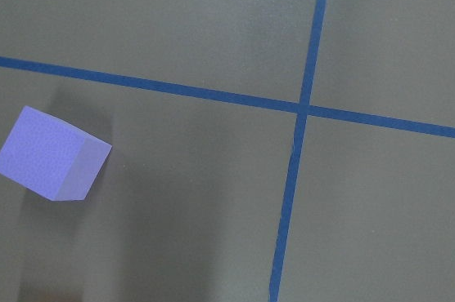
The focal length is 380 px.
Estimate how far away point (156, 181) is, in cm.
37.7
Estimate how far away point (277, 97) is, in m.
0.380
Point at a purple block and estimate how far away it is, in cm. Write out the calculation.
Location: (47, 154)
Edges: (33, 191), (69, 124)
Span in pixels = √((69 - 33)² + (191 - 124)²) = 76 px
Actual span ≈ 6.4 cm
Distance = focal length × actual span / span in pixels = 380 × 6.4 / 76 = 32.0 cm
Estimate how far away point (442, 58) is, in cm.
37.9
